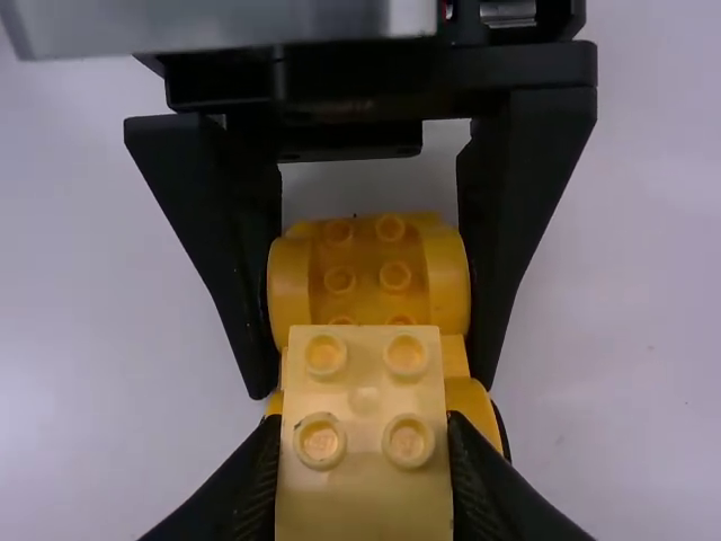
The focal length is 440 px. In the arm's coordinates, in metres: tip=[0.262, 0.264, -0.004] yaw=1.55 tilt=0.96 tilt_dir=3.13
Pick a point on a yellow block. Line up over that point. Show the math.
Yellow block: at (364, 473)
Going straight down, the gripper lands at: (365, 437)
Gap right in the image ≈ 0.000 m
Gap up in the image ≈ -0.008 m
Image right, in the arm's axes = (cos(yaw), sin(yaw)) = (cos(1.55), sin(1.55)) = (0.021, 1.000)
Image up, in the arm's axes = (-sin(yaw), cos(yaw)) = (-1.000, 0.021)
Move = gap right × image right + gap up × image up = 0.000 × (0.021, 1.000) + (-0.008) × (-1.000, 0.021) = (0.008, 0.000) m
Goal = tip + move = (0.262, 0.264) + (0.008, 0.000) = (0.270, 0.264) m
Length of the move = √(0.008² + 0.000²) = 0.008 m
Lined up before the move (within 0.02 m)? 0.008 < 0.02, so yes
